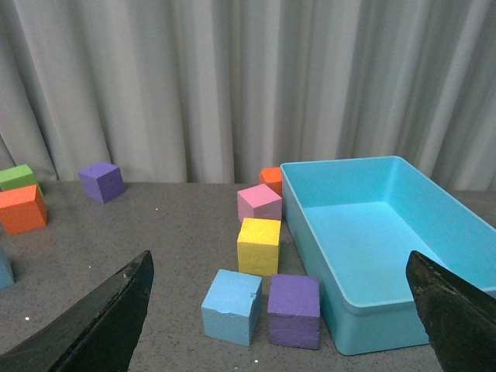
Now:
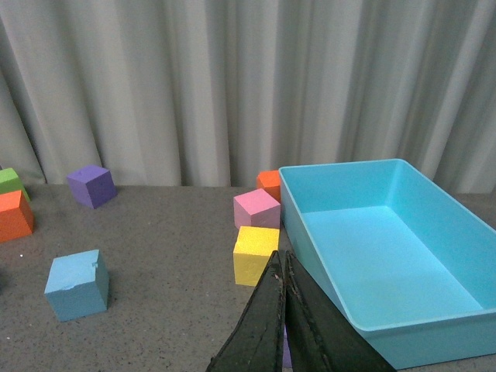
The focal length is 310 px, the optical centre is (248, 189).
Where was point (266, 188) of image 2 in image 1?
[268, 184]
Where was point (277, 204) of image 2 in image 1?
[279, 198]
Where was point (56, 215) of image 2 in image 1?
[68, 208]
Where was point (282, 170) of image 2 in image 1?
[284, 166]
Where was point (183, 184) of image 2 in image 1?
[188, 180]
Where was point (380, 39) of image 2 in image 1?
[378, 41]
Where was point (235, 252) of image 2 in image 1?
[239, 241]
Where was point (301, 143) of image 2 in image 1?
[302, 142]
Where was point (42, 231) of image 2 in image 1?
[55, 223]
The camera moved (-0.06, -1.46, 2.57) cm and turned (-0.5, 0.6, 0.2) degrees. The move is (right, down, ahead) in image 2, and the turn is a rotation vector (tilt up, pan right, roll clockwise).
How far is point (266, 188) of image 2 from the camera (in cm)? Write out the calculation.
In image 1: (268, 184)
Lens distortion: small
Without the rotation = (268, 184) rotated by (0.5, -0.6, -0.2) degrees = (265, 181)
Parallax in y = 181 - 188 = -7 px, too small to triangulate
Depth: about 56.0 cm
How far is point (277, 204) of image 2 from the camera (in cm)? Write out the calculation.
In image 1: (279, 198)
Lens distortion: small
Without the rotation = (279, 198) rotated by (0.5, -0.6, -0.2) degrees = (276, 195)
Parallax in y = 195 - 204 = -9 px, too small to triangulate
Depth: about 50.5 cm
